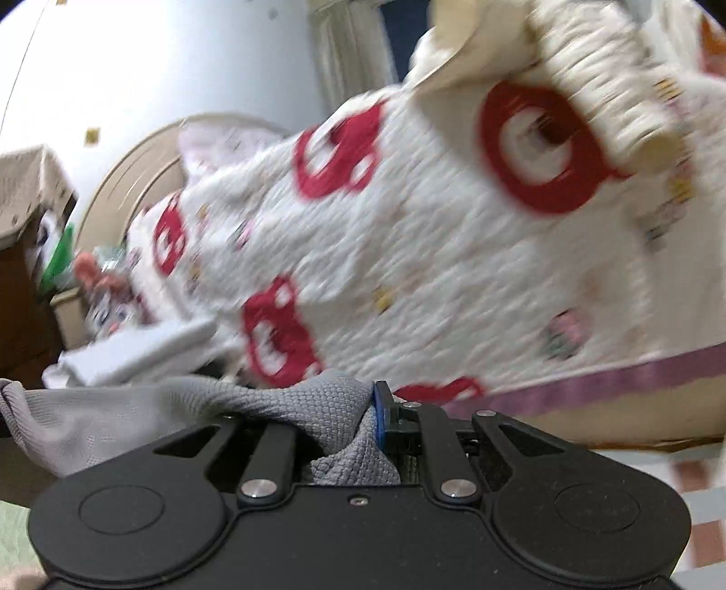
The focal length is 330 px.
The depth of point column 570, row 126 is 13 inches.
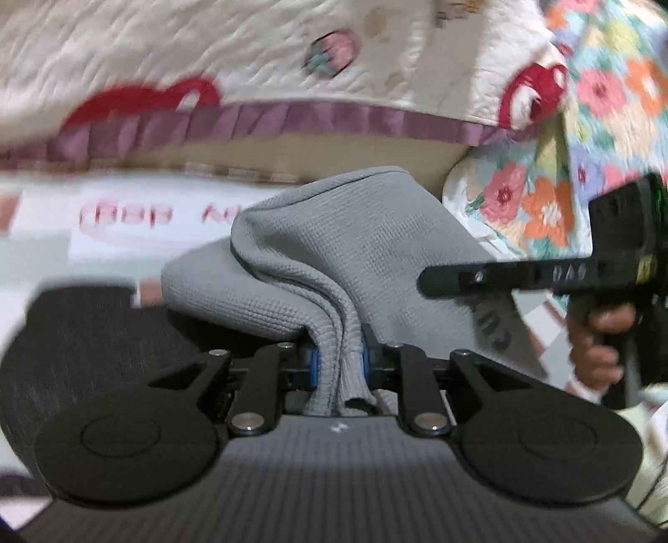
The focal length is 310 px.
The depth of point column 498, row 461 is 2 inches.
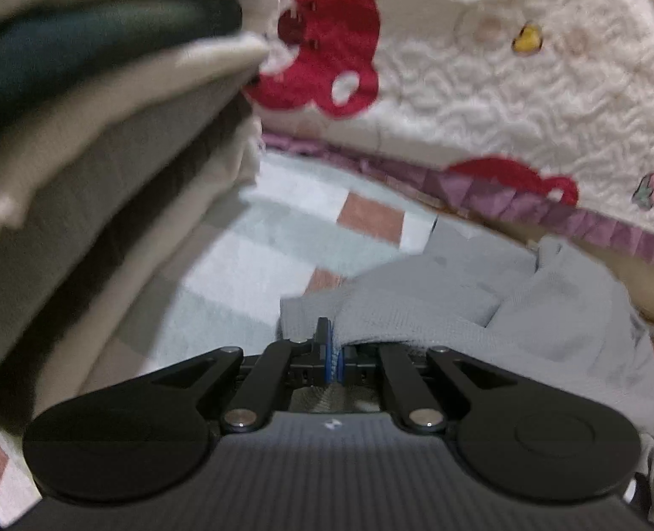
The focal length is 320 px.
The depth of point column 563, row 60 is 9 inches.
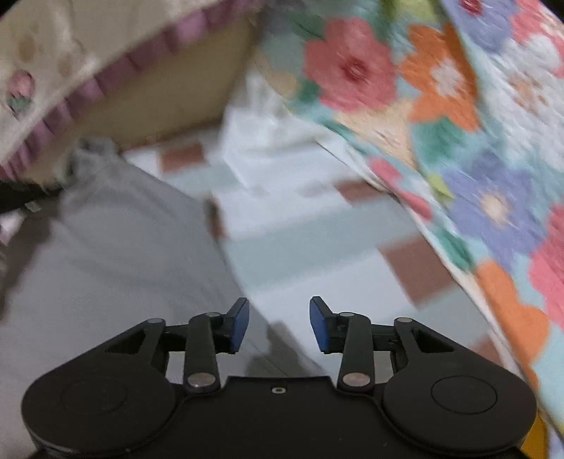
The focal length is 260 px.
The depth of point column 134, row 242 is 10 inches.
